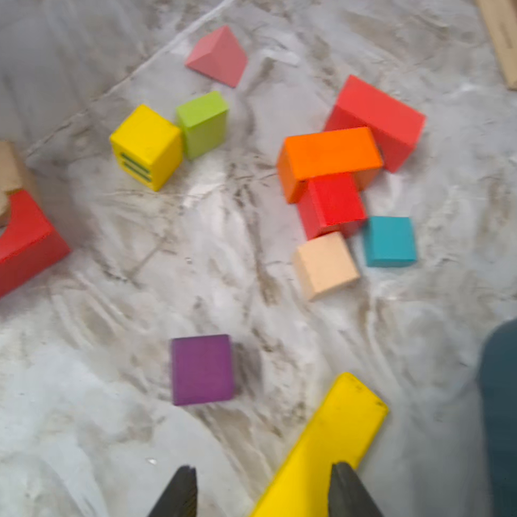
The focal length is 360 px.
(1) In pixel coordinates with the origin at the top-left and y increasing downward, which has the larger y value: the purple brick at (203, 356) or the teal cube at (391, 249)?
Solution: the purple brick
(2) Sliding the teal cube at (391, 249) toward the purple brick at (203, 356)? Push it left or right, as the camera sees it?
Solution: left
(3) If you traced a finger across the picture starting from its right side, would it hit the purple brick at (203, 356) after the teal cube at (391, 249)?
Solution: yes
